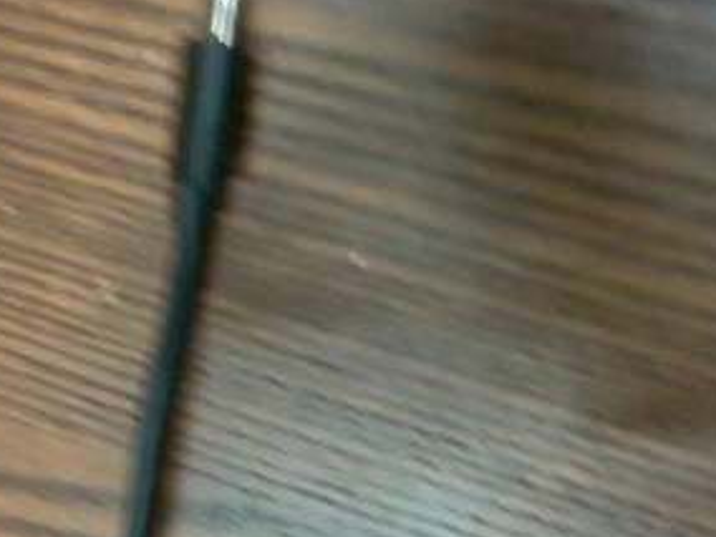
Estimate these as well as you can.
Operator: Give me the direct distance from the spot at x=490, y=56 to the spot at x=692, y=336.
A: 4.7 centimetres
B: 11.5 centimetres
C: 17.9 centimetres
D: 7.3 centimetres
Robot: A
Operator: I'd like the distance from the camera to the spot at x=692, y=336.
A: 11.6 centimetres
B: 7.7 centimetres
C: 3.3 centimetres
D: 5.1 centimetres
Robot: A
Operator: Would the spot at x=490, y=56 be more than 6 centimetres from the camera in this shot?
A: No
B: Yes
Robot: B
Operator: What is the depth value of the spot at x=381, y=23?
A: 7.9 centimetres
B: 11.5 centimetres
Robot: B
Operator: Could you estimate how far the spot at x=422, y=318 is from the camera?
A: 5.6 centimetres
B: 2.6 centimetres
C: 1.2 centimetres
D: 12.3 centimetres
Robot: D
Operator: How far back from the lens is the spot at x=485, y=21?
A: 44.1 centimetres
B: 22.2 centimetres
C: 11.2 centimetres
D: 87.5 centimetres
Robot: C
Operator: Distance, the spot at x=485, y=21 to the spot at x=422, y=318?
A: 7.5 centimetres
B: 2.4 centimetres
C: 4.2 centimetres
Robot: C
Operator: What's the camera's distance to the spot at x=18, y=303?
A: 7.3 centimetres
B: 25.4 centimetres
C: 3.9 centimetres
D: 13.6 centimetres
Robot: D
